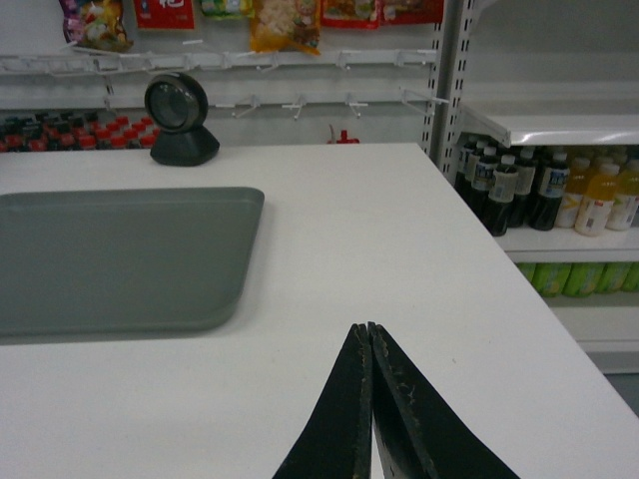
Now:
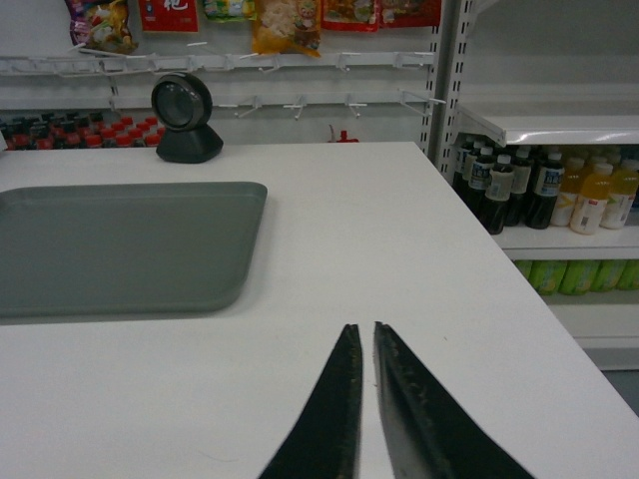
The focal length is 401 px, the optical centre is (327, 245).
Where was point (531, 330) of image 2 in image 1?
[547, 351]
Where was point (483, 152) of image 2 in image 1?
[486, 152]
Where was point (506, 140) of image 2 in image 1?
[511, 140]
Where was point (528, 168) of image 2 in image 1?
[532, 168]
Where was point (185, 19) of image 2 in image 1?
[181, 16]
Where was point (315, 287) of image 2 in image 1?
[314, 302]
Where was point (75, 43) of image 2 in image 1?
[68, 41]
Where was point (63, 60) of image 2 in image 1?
[56, 59]
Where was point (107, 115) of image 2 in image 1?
[102, 114]
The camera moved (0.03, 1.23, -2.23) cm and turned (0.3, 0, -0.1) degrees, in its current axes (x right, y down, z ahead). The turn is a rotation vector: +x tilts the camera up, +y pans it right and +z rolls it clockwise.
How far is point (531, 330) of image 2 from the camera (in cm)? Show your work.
Same point in image 1: (547, 351)
Lens distortion: small
Corrected for the turn = (547, 351) rotated by (-0.3, 0, 0.1) degrees = (547, 354)
Disparity in y = 354 - 330 = 24 px
Pixels from centre = 354 - 245 = 109 px
Depth = (focal length * move down - pixels from centre * move ahead) / disparity = (401 * 1.23 - 109 * (-2.23)) / 24 = (493.23 - (-243.07)) / 24 = 736.3 / 24 = 30.7 cm
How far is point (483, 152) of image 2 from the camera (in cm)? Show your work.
Same point in image 1: (486, 152)
Lens distortion: small
Corrected for the turn = (486, 152) rotated by (-0.3, 0, 0.1) degrees = (486, 154)
Disparity in x = 486 - 483 = 3 px, too small to triangulate
Estimated depth ~ 107.7 cm
